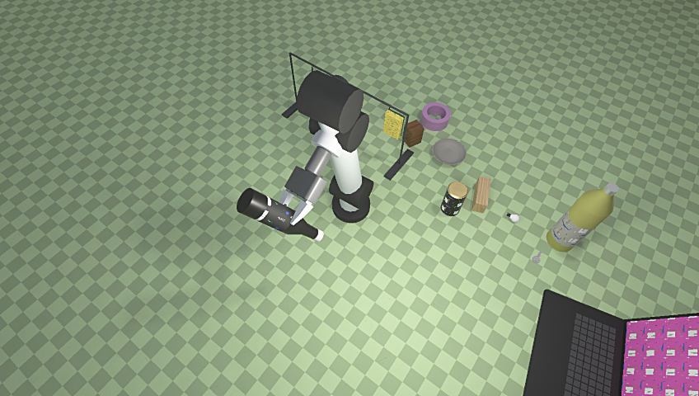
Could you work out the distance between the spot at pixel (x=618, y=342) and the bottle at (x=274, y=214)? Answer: 103.6 cm
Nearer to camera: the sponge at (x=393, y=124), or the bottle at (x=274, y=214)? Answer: The bottle
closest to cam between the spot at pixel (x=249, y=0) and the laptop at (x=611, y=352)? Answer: The laptop at (x=611, y=352)
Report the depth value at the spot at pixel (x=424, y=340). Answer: 113.5 cm
